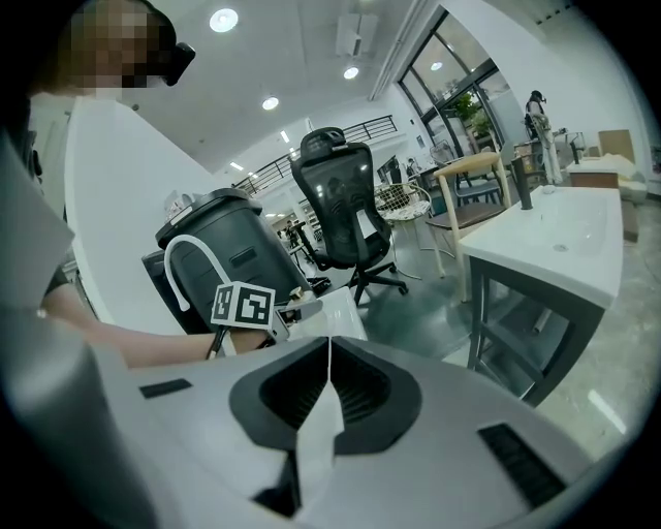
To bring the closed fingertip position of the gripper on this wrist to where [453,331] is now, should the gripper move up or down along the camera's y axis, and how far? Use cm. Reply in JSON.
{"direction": "down", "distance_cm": 27.9}

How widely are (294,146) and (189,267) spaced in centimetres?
609.3

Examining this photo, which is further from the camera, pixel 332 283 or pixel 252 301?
pixel 332 283

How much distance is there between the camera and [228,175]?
14.750ft

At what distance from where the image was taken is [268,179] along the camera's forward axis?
16.295ft

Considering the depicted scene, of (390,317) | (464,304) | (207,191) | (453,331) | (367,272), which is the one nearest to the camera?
(453,331)

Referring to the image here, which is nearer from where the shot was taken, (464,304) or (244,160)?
(464,304)

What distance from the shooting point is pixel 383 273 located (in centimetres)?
142.6

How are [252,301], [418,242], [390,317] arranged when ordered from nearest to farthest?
1. [252,301]
2. [390,317]
3. [418,242]

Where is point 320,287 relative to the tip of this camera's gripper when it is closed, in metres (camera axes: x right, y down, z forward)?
(-0.103, 0.230, 1.566)

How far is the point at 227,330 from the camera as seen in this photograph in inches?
7.76

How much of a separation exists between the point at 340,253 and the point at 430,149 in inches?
232.26

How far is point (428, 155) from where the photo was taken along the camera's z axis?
4.328 m

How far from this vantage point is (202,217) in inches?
22.80

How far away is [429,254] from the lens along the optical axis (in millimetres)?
1353

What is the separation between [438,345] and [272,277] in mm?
847

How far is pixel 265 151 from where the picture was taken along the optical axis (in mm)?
4629

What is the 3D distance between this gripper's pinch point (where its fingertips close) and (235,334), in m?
0.173

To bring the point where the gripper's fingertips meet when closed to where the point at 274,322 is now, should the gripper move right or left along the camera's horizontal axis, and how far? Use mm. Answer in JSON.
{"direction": "left", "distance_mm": 84}

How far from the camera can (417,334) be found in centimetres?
69.9

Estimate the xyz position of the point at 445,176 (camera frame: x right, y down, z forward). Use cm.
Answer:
(47.5, -35.4, 51.1)

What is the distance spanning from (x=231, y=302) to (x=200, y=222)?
641mm

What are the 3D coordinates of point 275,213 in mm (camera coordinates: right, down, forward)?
(-1911, -1665, 5066)

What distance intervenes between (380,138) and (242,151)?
4907 millimetres

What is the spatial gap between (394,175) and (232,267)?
2881 mm

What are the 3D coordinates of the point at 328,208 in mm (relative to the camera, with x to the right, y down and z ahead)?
(-10, -289, 814)

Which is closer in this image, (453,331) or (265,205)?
(453,331)
